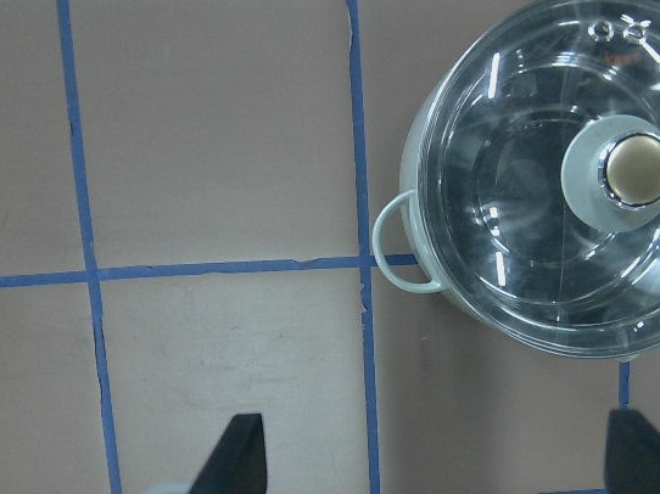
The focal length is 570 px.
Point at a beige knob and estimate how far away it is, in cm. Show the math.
Position in the image: (639, 164)
Endpoints: (639, 135), (639, 205)
Span in the image = 205 - 135 = 70 px
True span ~ 3.8 cm
Distance from the camera = focal length * true span / span in the image = 570 * 3.8 / 70 = 30.9 cm
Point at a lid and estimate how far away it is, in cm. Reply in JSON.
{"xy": [596, 194], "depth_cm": 32.6}
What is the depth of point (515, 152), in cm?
46.0
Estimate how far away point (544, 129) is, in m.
0.45
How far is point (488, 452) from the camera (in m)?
0.53
